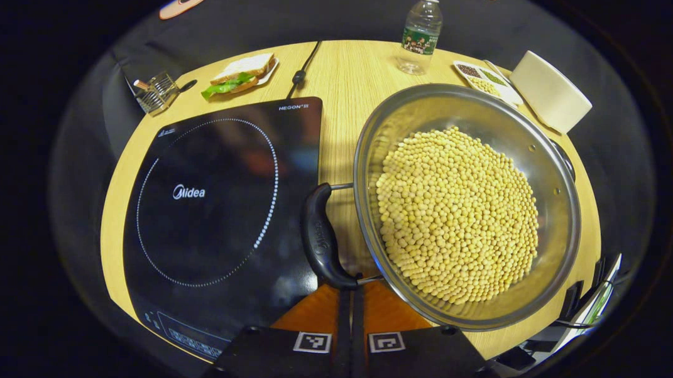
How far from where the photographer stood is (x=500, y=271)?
0.130 metres

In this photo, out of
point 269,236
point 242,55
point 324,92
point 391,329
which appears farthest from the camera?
point 242,55

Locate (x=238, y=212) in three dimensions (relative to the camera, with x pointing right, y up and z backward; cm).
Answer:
(-8.0, -2.1, -14.7)

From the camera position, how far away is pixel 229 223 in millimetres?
143

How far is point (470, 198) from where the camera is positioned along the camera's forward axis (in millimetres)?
170

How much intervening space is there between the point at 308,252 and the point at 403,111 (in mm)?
157

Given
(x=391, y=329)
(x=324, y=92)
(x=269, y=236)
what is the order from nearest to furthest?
(x=391, y=329)
(x=269, y=236)
(x=324, y=92)

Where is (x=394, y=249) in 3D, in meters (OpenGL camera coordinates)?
(0.047, -0.056, -0.150)

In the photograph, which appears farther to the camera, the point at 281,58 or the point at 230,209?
the point at 281,58

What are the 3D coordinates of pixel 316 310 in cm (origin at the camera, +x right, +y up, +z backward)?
(-1.2, -7.3, -8.7)

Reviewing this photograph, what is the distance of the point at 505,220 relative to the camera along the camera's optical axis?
15.6 centimetres

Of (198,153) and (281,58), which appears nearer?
(198,153)

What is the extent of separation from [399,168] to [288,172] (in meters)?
0.102

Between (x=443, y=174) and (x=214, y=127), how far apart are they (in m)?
0.257

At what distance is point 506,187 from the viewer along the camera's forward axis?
0.169 meters

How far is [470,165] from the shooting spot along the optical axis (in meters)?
0.180

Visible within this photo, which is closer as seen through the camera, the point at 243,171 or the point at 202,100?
the point at 243,171

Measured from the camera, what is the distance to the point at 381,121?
0.492 ft

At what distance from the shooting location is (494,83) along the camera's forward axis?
26.9cm

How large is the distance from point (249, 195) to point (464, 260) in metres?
0.198

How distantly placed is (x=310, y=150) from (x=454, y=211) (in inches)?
5.83

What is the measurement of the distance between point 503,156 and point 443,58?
0.366 metres

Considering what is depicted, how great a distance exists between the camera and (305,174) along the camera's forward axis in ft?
0.523
